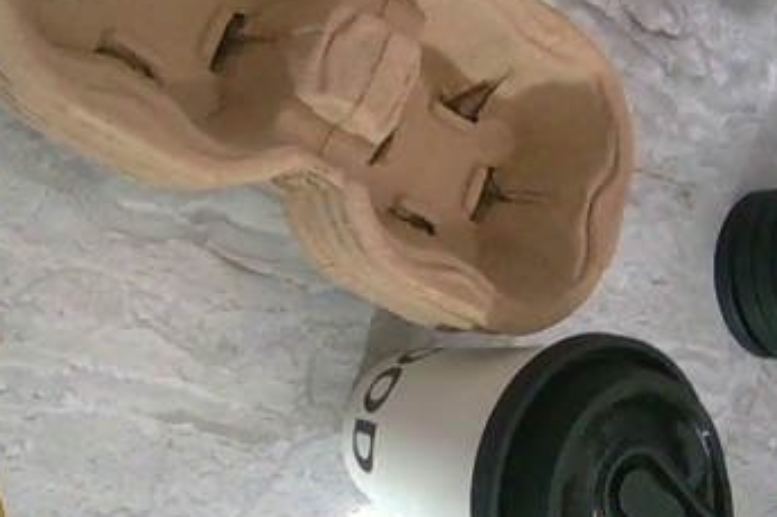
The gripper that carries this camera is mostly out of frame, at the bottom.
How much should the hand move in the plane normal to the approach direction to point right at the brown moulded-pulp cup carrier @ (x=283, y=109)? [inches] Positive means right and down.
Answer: [-1.2, 0.9]
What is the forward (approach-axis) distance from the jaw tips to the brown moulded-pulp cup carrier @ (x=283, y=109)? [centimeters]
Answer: 16.7
